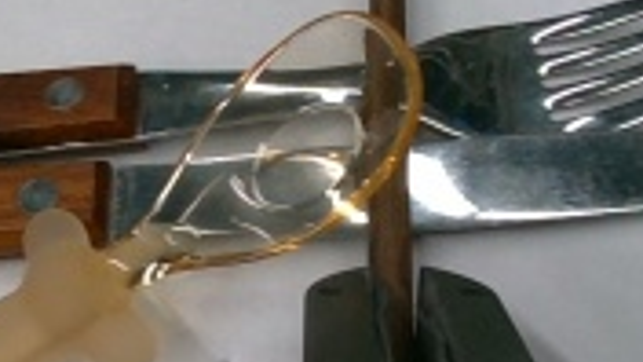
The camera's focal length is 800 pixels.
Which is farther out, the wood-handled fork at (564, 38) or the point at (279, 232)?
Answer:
the wood-handled fork at (564, 38)
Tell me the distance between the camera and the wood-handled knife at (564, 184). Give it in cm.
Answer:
12.2 centimetres
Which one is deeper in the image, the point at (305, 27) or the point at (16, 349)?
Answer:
the point at (305, 27)
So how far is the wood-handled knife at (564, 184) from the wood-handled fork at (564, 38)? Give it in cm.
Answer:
2.6 centimetres
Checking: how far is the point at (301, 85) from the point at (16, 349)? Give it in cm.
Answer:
5.6 centimetres
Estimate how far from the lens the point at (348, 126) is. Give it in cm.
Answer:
12.0 centimetres
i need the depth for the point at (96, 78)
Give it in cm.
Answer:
12.6 centimetres
